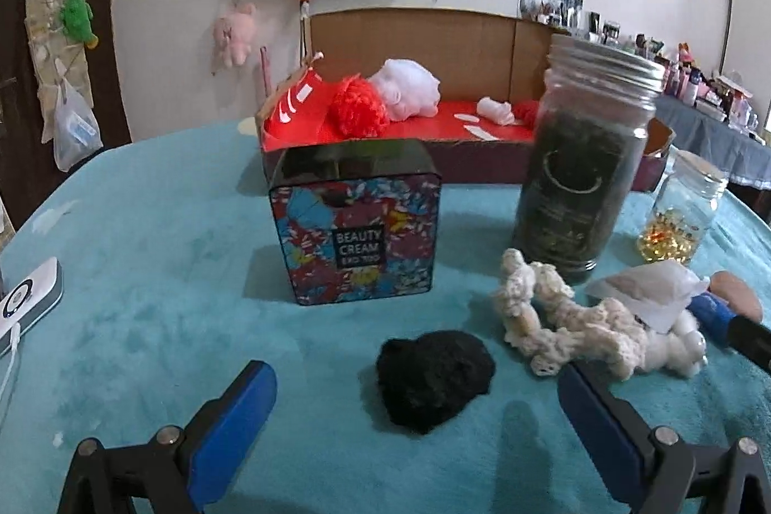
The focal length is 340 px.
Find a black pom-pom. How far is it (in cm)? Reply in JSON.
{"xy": [432, 375], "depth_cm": 10.4}
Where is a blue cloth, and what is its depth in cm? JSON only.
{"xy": [497, 506], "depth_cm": 9.3}
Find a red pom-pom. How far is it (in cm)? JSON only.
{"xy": [358, 111], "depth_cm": 30.4}
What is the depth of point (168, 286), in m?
0.16
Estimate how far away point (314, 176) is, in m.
0.12
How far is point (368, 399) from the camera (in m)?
0.13
